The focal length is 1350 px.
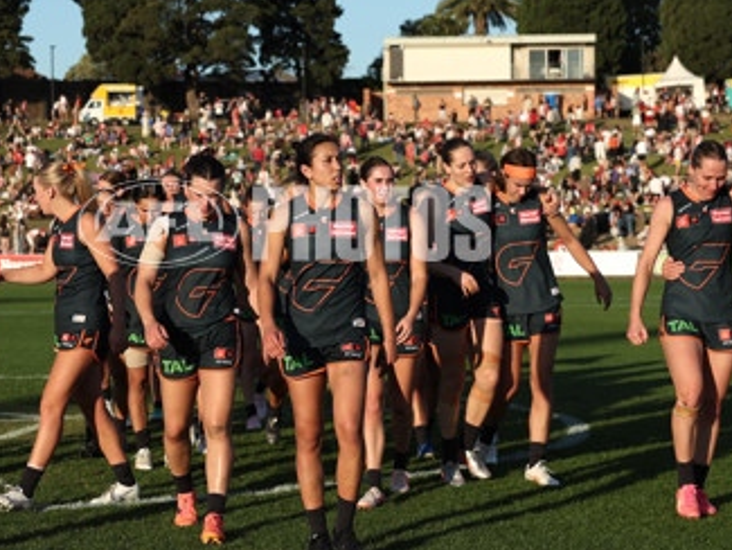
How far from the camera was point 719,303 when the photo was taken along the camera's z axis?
8.54 meters

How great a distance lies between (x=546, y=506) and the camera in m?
8.78

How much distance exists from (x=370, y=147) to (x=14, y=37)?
1018 inches

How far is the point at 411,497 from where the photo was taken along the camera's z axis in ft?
29.8

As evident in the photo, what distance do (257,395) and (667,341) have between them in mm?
4618

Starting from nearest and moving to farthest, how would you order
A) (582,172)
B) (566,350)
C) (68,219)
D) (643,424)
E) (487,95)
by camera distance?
(68,219)
(643,424)
(566,350)
(582,172)
(487,95)

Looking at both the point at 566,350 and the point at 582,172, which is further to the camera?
the point at 582,172

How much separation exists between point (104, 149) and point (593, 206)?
66.3ft

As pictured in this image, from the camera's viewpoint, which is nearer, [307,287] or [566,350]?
[307,287]

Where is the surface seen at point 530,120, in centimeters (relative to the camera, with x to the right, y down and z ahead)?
(650, -612, 5364)

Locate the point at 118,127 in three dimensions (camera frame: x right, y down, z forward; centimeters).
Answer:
(-1037, -617, 5577)

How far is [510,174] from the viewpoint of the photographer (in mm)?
9806

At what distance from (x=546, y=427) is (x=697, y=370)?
4.86 feet

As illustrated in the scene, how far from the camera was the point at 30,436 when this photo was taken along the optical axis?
1153cm

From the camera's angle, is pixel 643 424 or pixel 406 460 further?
pixel 643 424

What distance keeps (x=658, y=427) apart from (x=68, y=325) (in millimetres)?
5907

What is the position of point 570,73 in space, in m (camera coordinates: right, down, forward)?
(10.35, -10.20, 68.49)

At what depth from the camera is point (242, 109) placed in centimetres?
5644

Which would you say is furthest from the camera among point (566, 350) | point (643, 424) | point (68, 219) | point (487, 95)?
point (487, 95)

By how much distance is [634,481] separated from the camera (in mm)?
9640

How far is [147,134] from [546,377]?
1842 inches

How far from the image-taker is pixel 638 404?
1378 cm

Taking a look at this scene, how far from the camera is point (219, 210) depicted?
7.80 metres
